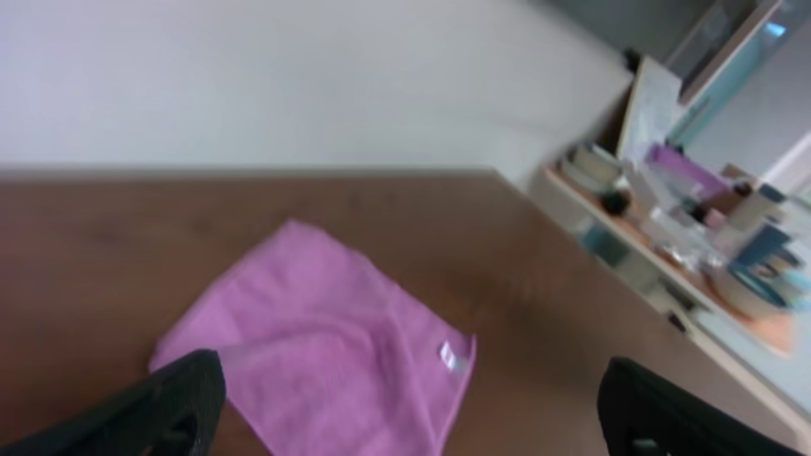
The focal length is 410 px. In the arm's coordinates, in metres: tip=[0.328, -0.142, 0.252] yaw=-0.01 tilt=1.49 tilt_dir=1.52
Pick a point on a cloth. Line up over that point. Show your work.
Cloth: pixel (345, 386)
Going straight down, the gripper lands: below the picture
Error right in the picture ≈ 0.054 m
Error up in the picture ≈ 0.190 m
Picture right, in the arm's axes = (cos(yaw), sin(yaw)) = (cos(-0.01), sin(-0.01)) = (1.000, -0.010)
Picture up, in the arm's axes = (-sin(yaw), cos(yaw)) = (0.010, 1.000)
Move = error right × picture right + error up × picture up = 0.054 × (1.000, -0.010) + 0.190 × (0.010, 1.000) = (0.056, 0.189) m
Goal = tip + move = (0.328, -0.142) + (0.056, 0.189) = (0.384, 0.047) m
Distance to move = √(0.056² + 0.189²) = 0.197 m
Lined up already (within 0.02 m)? 0.197 ≥ 0.02, so no
